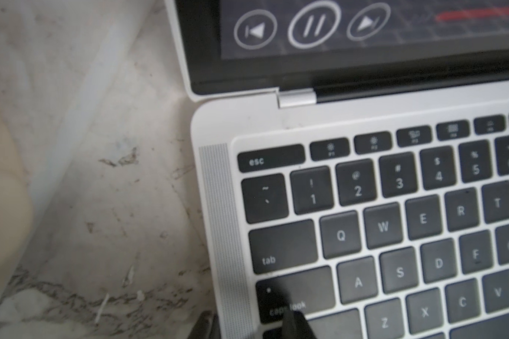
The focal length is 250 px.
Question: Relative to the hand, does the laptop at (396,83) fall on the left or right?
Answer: The answer is right.

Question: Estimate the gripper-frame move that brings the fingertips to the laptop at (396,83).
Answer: Move the gripper 6.0 cm right, 7.5 cm up and 4.6 cm forward.

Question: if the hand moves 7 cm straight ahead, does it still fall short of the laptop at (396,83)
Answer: nope

